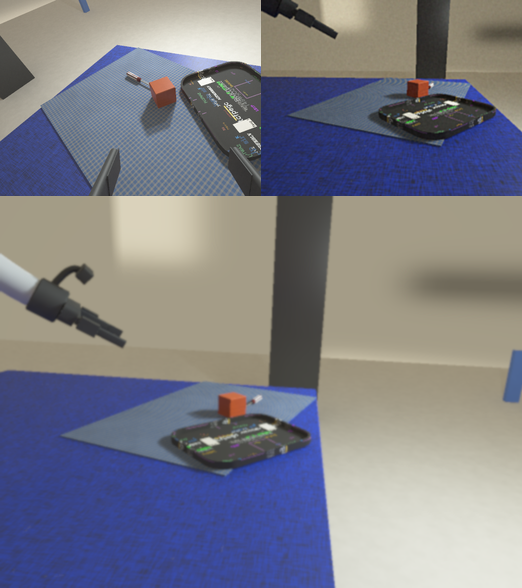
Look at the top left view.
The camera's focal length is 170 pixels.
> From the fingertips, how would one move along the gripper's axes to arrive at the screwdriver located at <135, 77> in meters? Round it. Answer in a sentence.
Along the gripper's own axes, the screwdriver located at <135, 77> is offset from the fingertips by 0.08 m left, 0.00 m up and 0.39 m forward.
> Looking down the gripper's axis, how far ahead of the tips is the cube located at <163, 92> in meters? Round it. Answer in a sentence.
To be level with the cube located at <163, 92>, the gripper must still advance 0.27 m.
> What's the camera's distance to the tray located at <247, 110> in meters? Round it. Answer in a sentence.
From the viewpoint of this photo, the tray located at <247, 110> is 0.37 m away.
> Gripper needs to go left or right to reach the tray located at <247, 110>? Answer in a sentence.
To reach the tray located at <247, 110>, the hand has to go right.
